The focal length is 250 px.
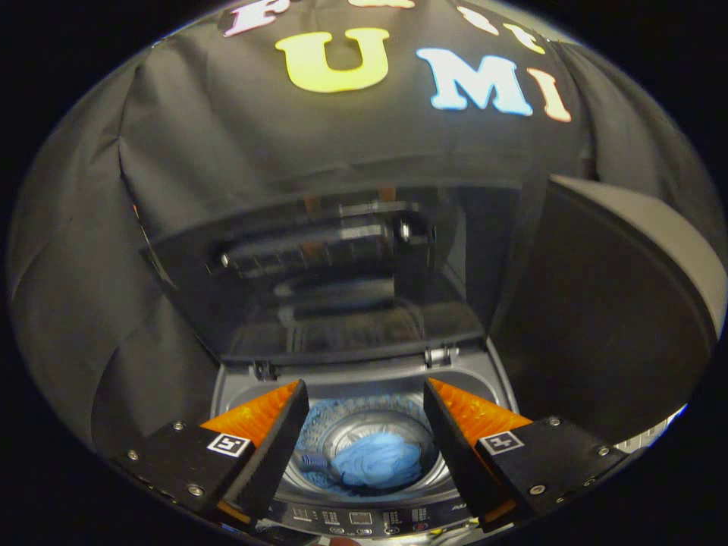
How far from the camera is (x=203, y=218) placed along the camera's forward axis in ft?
1.752

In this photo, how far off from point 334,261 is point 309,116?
1.910 ft

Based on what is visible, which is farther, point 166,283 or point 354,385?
point 354,385

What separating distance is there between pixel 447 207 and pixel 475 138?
0.654 m

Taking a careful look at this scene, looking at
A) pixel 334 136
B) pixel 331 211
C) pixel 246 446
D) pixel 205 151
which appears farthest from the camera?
pixel 334 136

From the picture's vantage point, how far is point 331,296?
221mm

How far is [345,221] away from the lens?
180mm

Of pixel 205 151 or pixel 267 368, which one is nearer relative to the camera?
pixel 267 368

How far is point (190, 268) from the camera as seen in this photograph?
19.2 cm

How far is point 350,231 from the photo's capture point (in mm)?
184

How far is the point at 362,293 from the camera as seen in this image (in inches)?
8.65

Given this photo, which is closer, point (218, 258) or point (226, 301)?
point (218, 258)

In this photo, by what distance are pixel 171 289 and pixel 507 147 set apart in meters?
0.914

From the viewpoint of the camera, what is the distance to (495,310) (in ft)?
0.791

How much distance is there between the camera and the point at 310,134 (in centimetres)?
55.2

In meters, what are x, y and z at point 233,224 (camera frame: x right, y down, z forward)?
(-0.103, -0.045, 0.174)

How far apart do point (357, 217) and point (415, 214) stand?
43 millimetres

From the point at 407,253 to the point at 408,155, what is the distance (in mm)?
575

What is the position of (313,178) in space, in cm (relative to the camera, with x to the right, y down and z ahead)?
(-13.7, -29.5, 62.1)

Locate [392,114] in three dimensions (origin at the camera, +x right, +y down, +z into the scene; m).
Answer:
(0.076, -0.513, 0.556)

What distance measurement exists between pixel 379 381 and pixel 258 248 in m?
0.214

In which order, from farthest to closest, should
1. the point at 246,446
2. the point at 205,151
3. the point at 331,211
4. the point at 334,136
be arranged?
the point at 334,136 > the point at 205,151 > the point at 331,211 > the point at 246,446

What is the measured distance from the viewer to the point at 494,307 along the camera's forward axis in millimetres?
237
